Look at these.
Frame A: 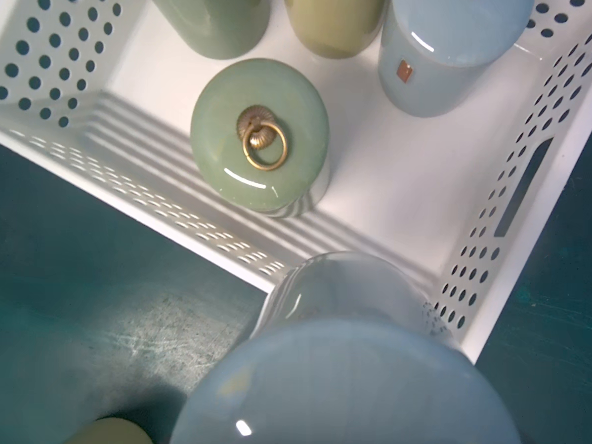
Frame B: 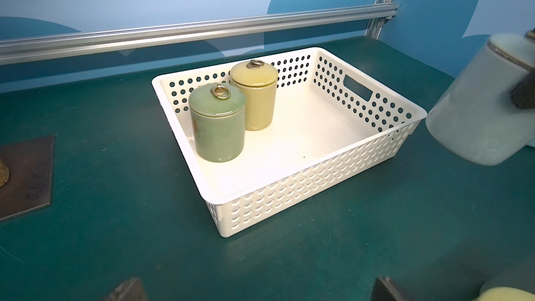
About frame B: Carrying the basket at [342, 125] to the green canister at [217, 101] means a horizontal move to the left in the frame.
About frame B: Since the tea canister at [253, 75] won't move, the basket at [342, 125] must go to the left in the image to meet it.
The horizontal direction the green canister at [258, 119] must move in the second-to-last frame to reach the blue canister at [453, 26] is right.
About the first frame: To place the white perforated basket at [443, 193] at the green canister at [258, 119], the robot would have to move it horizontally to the left in the image.
